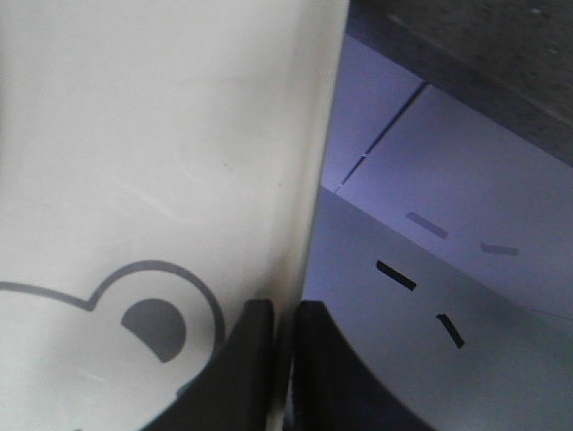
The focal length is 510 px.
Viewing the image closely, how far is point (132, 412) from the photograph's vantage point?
13.6 centimetres

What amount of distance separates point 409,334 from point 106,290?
972 millimetres

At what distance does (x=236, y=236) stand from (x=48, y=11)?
0.083m

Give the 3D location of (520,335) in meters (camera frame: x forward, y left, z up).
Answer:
(1.060, -0.482, -0.247)

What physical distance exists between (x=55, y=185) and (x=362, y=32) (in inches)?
8.53

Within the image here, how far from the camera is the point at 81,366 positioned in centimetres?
15.3

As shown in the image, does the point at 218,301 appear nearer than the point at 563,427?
Yes

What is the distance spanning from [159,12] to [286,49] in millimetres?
37

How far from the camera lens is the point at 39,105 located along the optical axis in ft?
0.501

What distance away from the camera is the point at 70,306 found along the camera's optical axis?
0.156 m

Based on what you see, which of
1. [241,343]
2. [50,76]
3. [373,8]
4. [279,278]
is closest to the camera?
[241,343]

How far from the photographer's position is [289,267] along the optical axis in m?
0.129

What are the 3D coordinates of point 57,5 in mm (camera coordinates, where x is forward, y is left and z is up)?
(144, 64, 59)

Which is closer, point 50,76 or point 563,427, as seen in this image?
point 50,76

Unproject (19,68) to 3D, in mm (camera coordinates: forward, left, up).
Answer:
(150, 78, 43)

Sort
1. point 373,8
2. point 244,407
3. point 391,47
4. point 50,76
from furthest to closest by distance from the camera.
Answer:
1. point 391,47
2. point 373,8
3. point 50,76
4. point 244,407

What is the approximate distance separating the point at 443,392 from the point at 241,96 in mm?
1028

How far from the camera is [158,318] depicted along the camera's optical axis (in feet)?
0.487

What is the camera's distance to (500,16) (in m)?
0.258

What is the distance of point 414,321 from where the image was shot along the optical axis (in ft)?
3.458

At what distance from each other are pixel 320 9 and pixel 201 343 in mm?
94

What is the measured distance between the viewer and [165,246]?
155 mm

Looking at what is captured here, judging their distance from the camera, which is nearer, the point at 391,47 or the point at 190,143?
the point at 190,143
